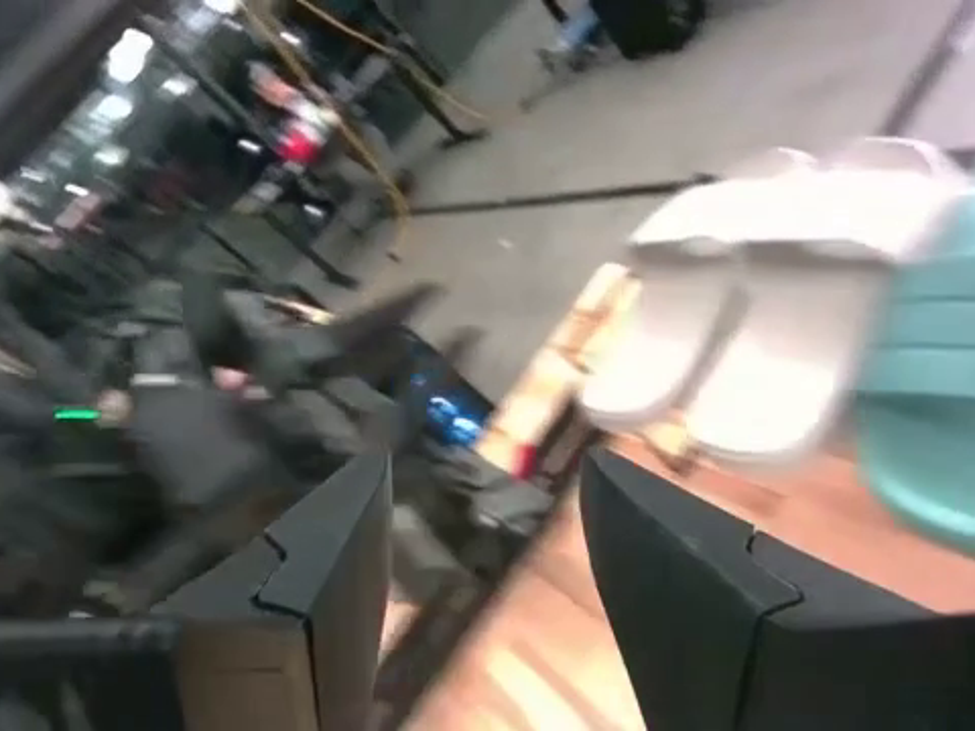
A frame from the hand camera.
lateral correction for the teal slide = Right.
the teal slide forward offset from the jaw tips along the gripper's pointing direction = 15.7 centimetres.
